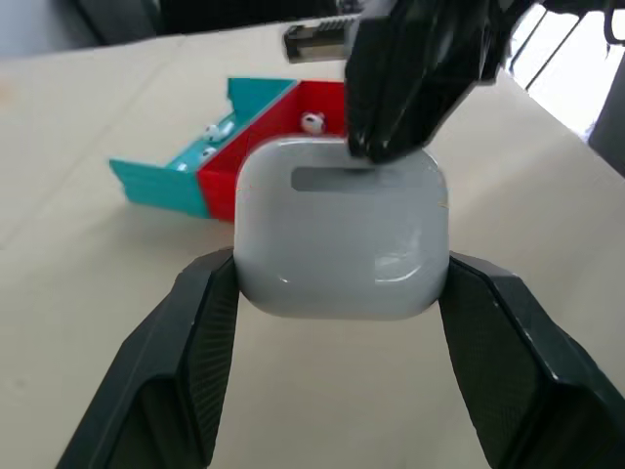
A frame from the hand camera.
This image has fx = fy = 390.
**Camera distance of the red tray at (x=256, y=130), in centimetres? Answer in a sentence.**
The range from the camera to the red tray at (x=256, y=130) is 33.0 cm.

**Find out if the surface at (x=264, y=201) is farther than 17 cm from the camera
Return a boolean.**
False

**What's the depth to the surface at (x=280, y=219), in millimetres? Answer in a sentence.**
Along the camera's viewing axis, the surface at (x=280, y=219) is 89 mm out.

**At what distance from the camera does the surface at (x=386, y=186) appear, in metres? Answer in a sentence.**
The z-distance from the camera to the surface at (x=386, y=186) is 0.090 m.

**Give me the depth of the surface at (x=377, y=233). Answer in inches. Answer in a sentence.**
In this image, the depth of the surface at (x=377, y=233) is roughly 3.5 in.

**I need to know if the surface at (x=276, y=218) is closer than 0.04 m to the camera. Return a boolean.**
False

